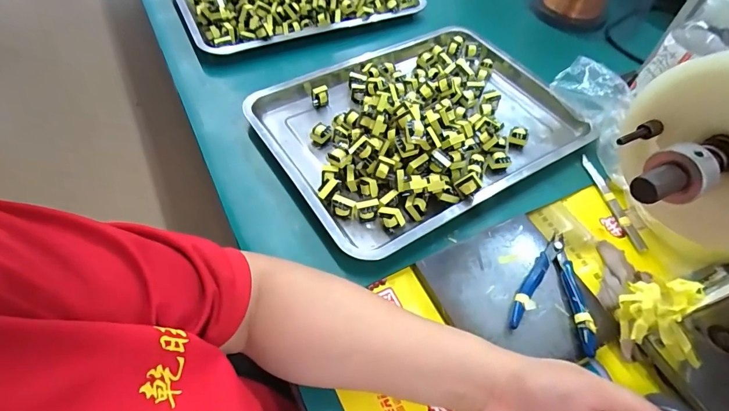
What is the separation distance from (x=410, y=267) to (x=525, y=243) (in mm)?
126

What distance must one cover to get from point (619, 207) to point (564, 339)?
204 mm

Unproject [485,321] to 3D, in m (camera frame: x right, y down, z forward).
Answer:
(0.112, 0.107, 0.371)

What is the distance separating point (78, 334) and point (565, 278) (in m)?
0.396

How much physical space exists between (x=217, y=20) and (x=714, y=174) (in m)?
0.624

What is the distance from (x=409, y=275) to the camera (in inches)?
16.13

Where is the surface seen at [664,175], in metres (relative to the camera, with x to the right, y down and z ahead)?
(0.148, -0.015, 0.196)

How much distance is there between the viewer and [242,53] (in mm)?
584

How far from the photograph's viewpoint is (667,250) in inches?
18.05

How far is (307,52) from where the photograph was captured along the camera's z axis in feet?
2.060

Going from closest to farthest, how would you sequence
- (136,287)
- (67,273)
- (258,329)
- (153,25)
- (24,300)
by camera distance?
1. (24,300)
2. (67,273)
3. (136,287)
4. (258,329)
5. (153,25)

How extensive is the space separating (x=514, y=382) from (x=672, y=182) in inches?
6.52

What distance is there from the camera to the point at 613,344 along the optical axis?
37.7cm

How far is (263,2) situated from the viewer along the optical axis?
0.612 m

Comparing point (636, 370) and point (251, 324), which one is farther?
point (636, 370)

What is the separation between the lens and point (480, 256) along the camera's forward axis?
404 mm

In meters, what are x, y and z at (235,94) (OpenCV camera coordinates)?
(-0.183, -0.156, 0.564)

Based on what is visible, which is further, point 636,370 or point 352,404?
point 636,370

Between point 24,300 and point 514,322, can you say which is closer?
point 24,300

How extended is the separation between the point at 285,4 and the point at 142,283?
51.6 cm

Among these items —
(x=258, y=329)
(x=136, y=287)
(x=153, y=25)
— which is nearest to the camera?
(x=136, y=287)

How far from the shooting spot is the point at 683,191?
0.199m

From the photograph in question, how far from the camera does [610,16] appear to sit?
0.684m
